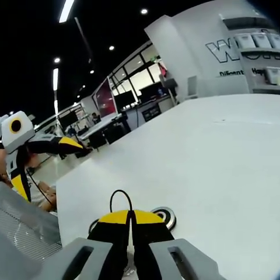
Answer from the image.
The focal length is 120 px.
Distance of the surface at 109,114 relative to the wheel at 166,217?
72.2cm.

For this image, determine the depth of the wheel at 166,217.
13.7cm.

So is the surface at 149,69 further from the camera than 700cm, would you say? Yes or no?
No.

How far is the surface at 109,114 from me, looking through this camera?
76.6cm.

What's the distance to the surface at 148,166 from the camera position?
31.4cm.

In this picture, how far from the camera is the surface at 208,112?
53.1cm.

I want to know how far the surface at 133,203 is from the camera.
20.9cm.

